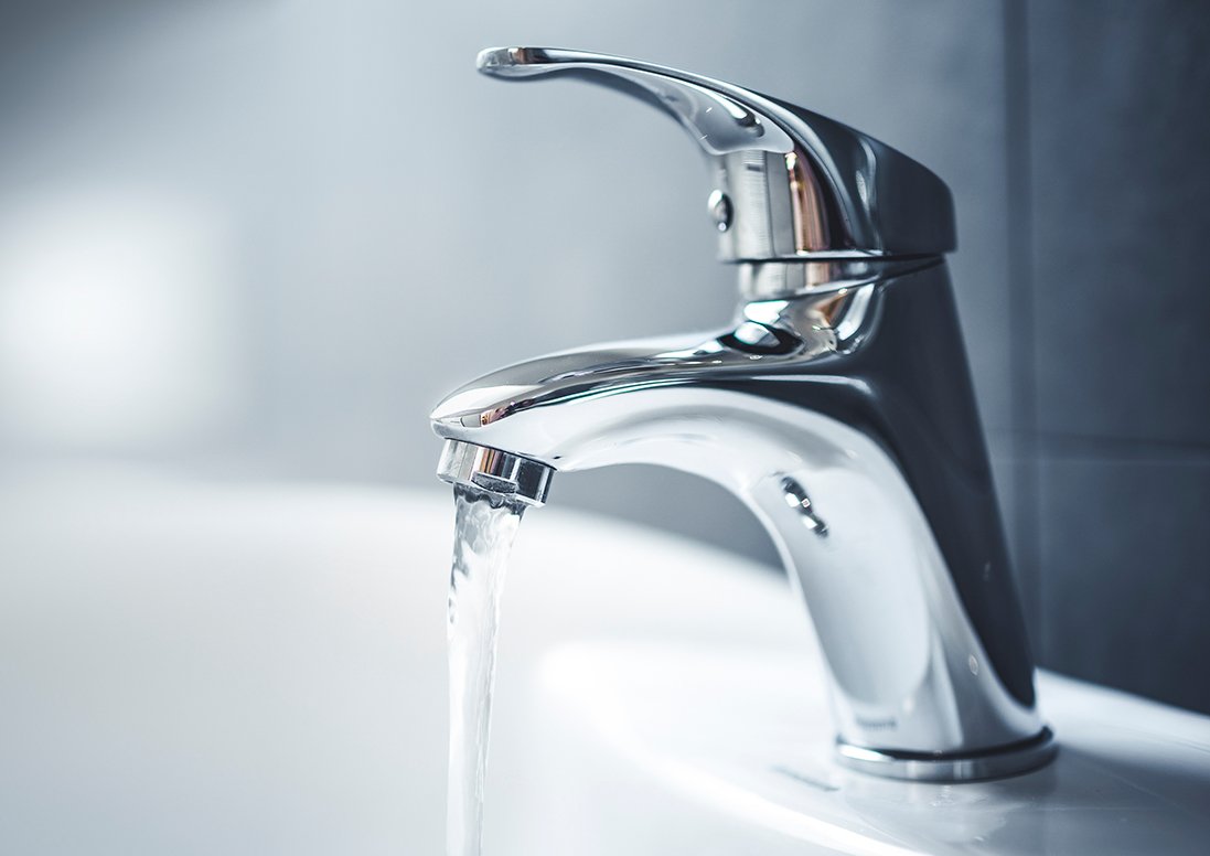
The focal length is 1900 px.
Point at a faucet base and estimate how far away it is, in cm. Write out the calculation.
Location: (950, 761)
Edges: (836, 759), (1055, 755)
Apparent size = sqrt((1055 - 836)^2 + (759 - 755)^2) = 219 px
Real size ≈ 5.2 cm
Distance = focal length * real size / apparent size = 1900 * 5.2 / 219 = 45.1 cm
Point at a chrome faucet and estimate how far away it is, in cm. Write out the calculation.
Location: (806, 423)
Edges: (595, 53), (999, 773)
Apparent size = sqrt((999 - 595)^2 + (773 - 53)^2) = 826 px
Real size ≈ 18.6 cm
Distance = focal length * real size / apparent size = 1900 * 18.6 / 826 = 42.8 cm
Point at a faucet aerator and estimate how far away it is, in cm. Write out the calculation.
Location: (495, 471)
Edges: (440, 457), (549, 487)
Apparent size = sqrt((549 - 440)^2 + (487 - 457)^2) = 113 px
Real size ≈ 2.3 cm
Distance = focal length * real size / apparent size = 1900 * 2.3 / 113 = 38.7 cm
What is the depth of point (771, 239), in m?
0.42
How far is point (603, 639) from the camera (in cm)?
56.1
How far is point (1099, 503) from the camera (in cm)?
59.9
